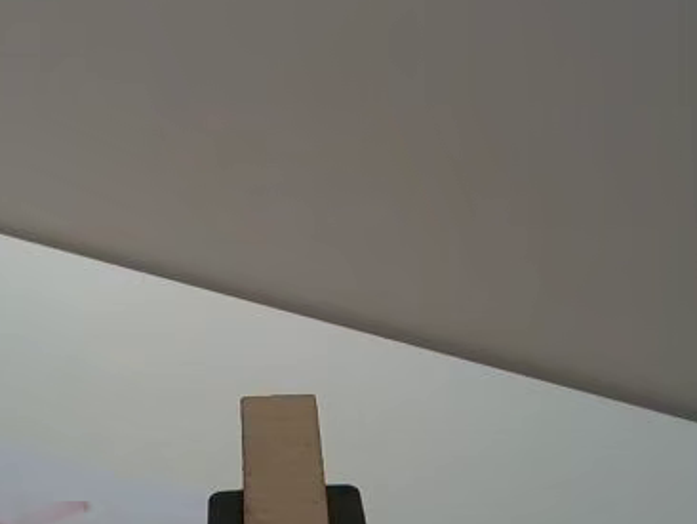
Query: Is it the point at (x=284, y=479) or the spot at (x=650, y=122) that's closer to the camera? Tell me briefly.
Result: The nearer one is the point at (x=284, y=479).
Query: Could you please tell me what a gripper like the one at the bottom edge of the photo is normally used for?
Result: A gripper is normally used for grasping, holding and moving objects.
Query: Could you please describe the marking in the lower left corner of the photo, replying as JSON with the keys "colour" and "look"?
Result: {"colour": "reddish pink", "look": "a faint, blurry streak"}
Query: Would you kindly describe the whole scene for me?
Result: The view shows a plain grey-brown area at the top and a pale, whitish surface below it, divided by a slanting edge. At the bottom, a light brown rectangular piece stands out in front of a black part, and a faint reddish mark appears in the lower left corner.
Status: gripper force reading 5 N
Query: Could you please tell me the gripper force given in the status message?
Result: The gripper force reading is 5 N.
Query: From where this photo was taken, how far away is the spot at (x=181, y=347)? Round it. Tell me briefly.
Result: Looks like 39 centimeters.
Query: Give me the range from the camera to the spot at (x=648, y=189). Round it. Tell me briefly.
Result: Looks like 41 centimeters.
